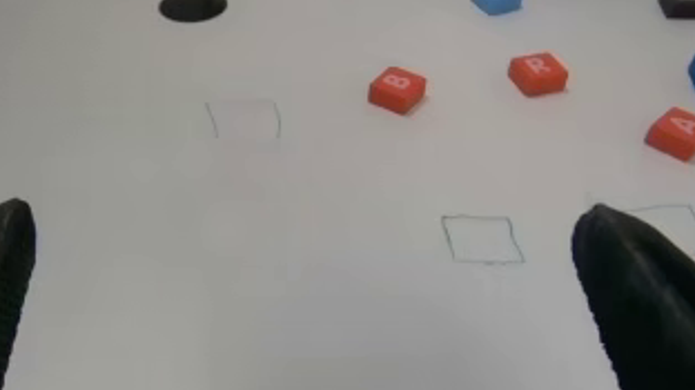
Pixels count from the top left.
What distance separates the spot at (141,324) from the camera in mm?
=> 368 mm
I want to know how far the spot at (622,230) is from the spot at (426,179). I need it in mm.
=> 354 mm
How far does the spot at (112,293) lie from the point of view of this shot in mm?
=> 382 mm
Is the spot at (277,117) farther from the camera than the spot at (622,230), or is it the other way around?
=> the spot at (277,117)
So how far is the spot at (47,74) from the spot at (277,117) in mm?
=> 186 mm
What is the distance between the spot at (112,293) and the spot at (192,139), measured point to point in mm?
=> 142 mm
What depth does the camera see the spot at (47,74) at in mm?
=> 537 mm
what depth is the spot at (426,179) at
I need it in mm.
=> 473 mm
